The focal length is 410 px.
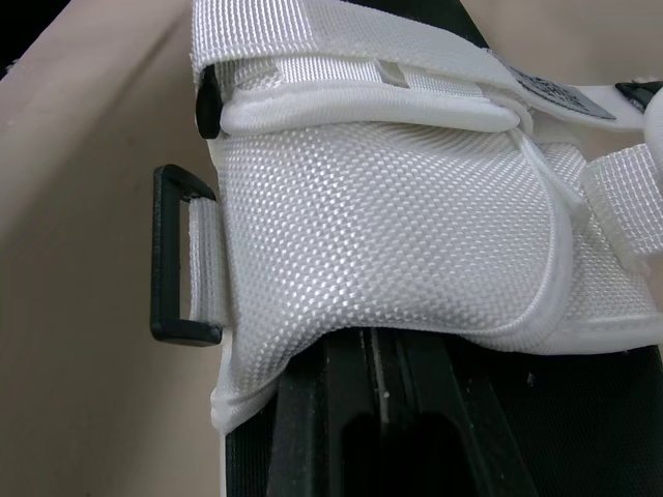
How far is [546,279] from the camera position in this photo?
0.218 ft

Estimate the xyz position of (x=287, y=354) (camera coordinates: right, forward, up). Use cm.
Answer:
(-0.6, 6.2, -1.6)

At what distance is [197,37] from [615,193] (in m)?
0.09

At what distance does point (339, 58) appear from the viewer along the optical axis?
0.238ft

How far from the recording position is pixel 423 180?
0.07 meters

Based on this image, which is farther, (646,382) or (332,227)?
(646,382)

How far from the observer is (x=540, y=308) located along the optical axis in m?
0.06

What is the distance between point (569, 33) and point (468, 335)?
0.599 feet

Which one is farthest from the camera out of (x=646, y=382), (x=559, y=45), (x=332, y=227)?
(x=559, y=45)

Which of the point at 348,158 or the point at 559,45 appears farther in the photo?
the point at 559,45

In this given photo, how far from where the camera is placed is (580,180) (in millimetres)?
89

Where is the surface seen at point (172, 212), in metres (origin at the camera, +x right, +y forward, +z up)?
(-0.029, 0.074, 0.006)

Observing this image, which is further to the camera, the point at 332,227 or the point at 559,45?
the point at 559,45

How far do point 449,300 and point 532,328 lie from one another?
15 millimetres

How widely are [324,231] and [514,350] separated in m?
0.04

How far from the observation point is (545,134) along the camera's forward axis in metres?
0.10

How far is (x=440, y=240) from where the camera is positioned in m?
0.06

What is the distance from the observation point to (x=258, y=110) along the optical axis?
0.228ft

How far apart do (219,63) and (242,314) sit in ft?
0.14

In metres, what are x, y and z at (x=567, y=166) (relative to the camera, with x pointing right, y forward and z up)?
(0.054, 0.093, 0.019)

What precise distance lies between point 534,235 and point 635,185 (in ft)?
0.10

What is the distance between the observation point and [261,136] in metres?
0.07

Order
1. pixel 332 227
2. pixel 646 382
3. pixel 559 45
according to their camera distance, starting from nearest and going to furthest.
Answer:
pixel 332 227 → pixel 646 382 → pixel 559 45
